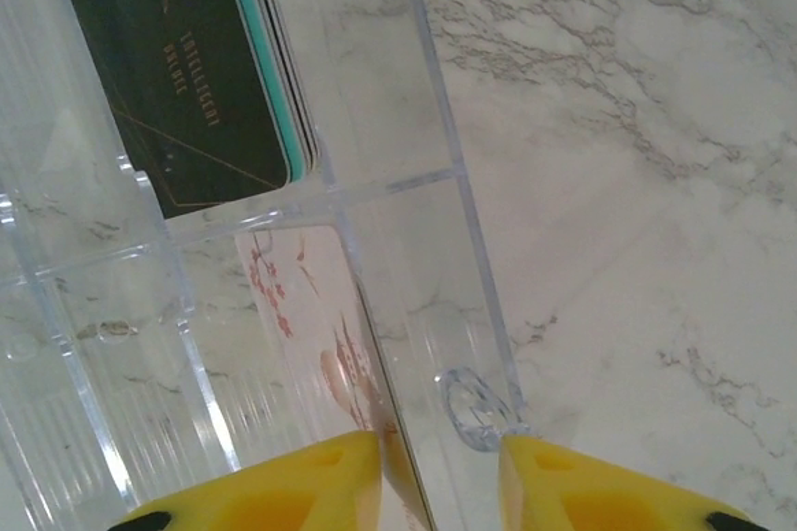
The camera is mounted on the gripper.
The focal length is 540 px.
What's nearer the fingertips, the whitish card at pixel (295, 316) or the teal card at pixel (285, 99)?
the teal card
Find the gripper displacement, left-right and up-down in the camera view, that aligns it with the dark card at pixel (152, 56).
left: 4.9 cm, then up: 6.4 cm
Suppose you drive the end effector forward by 6 cm. Would you still come up short of the dark card at pixel (152, 56)? (Y/N)
N
